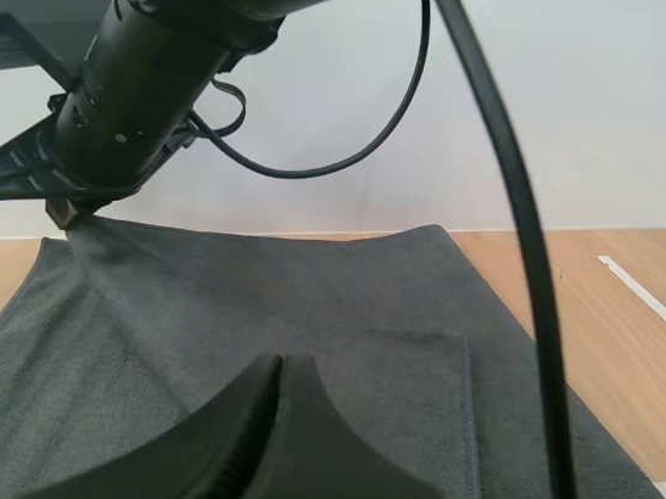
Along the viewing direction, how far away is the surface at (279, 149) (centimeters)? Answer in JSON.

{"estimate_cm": 45}

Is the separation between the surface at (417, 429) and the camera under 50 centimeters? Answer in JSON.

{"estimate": true}

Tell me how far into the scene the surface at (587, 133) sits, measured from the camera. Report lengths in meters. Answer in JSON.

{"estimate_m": 0.46}

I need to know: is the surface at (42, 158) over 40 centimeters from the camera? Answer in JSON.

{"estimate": false}

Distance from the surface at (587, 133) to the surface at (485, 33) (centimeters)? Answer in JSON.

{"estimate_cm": 15}

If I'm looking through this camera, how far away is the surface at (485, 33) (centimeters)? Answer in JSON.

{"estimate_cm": 41}

